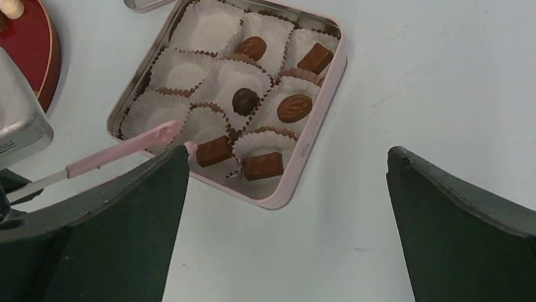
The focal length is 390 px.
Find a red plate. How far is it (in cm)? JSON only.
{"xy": [30, 40], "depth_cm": 48.3}
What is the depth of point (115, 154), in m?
0.304
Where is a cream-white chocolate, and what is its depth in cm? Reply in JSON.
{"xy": [10, 4], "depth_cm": 49.5}
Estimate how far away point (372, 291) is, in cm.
32.2
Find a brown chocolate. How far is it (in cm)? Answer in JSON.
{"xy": [316, 60], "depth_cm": 37.9}
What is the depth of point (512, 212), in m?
0.083
